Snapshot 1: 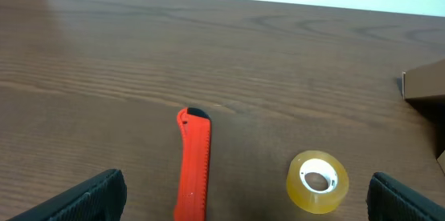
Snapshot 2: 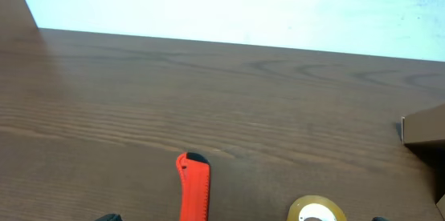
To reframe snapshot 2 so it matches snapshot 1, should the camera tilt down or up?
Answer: down
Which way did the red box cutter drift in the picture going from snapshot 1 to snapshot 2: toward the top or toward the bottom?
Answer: toward the bottom
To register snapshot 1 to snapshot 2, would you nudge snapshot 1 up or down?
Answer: down
